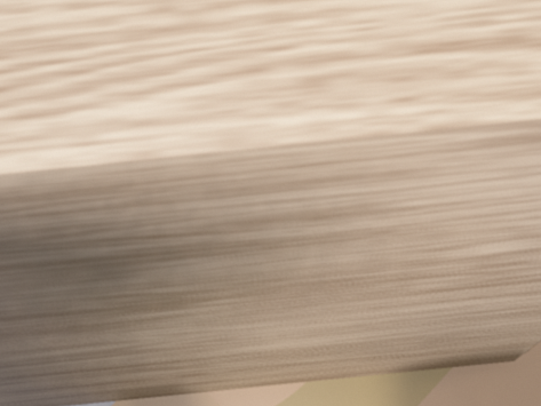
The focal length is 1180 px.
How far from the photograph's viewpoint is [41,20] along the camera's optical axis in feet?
0.803

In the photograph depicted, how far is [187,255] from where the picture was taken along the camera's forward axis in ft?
1.043

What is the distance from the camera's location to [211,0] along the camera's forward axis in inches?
9.63

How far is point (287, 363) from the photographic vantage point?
0.539m

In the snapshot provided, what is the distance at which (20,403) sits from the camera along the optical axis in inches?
23.05

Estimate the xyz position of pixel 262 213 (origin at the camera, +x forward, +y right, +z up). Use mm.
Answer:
(284, -2, -2)

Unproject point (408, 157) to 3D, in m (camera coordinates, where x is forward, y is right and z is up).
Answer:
(0.252, 0.029, 0.010)

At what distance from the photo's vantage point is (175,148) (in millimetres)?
236

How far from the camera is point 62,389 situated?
1.810ft

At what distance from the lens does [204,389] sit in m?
0.604

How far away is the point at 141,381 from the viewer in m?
0.551
